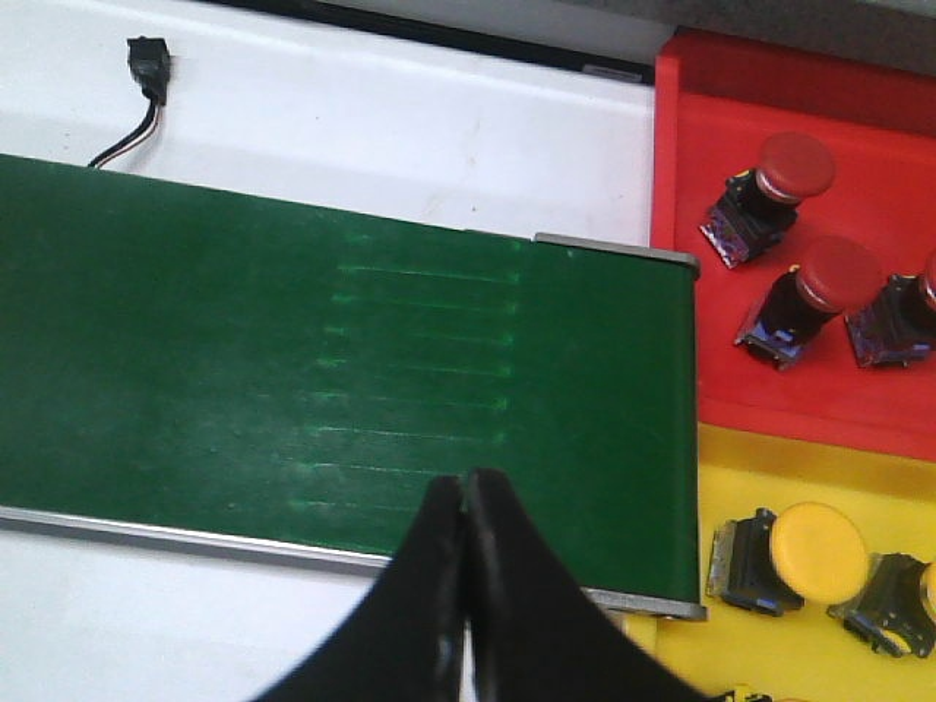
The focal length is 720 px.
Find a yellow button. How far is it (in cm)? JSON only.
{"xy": [816, 547], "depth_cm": 27.9}
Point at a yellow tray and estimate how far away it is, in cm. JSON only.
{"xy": [800, 657], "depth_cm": 33.4}
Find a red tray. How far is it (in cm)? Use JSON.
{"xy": [729, 94], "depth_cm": 46.5}
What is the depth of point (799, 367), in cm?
39.5
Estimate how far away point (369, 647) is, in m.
0.07
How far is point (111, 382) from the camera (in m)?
0.29
